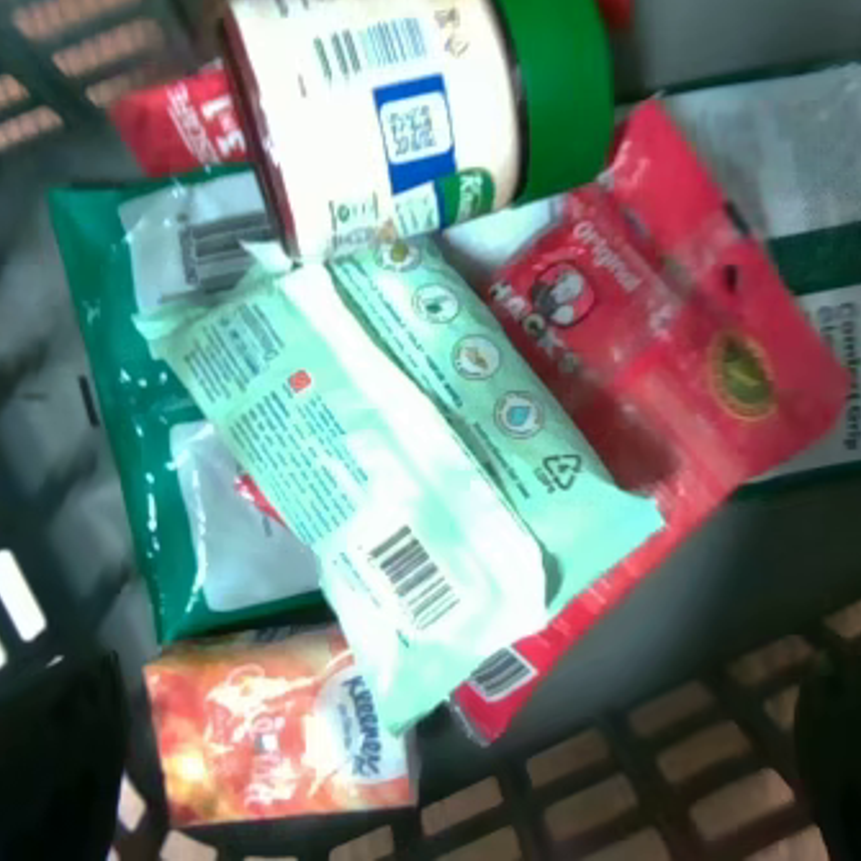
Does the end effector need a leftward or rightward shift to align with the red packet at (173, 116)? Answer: left
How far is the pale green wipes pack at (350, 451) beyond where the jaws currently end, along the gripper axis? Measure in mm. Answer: 112 mm
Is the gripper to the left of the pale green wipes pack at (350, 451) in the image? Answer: no
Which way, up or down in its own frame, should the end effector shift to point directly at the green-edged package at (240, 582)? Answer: down
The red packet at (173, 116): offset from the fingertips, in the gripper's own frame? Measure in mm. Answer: left 79 mm, then up 41 mm, then forward 173 mm
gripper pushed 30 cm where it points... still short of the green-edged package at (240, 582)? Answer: no
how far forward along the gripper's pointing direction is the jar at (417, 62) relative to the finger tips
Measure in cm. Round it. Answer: 13 cm
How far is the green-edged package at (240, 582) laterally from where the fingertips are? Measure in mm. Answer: left 66 mm
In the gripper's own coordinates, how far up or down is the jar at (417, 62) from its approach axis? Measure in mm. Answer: up 58 mm
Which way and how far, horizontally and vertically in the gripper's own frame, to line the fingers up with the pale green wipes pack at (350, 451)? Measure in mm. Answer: left 26 mm, then down 32 mm
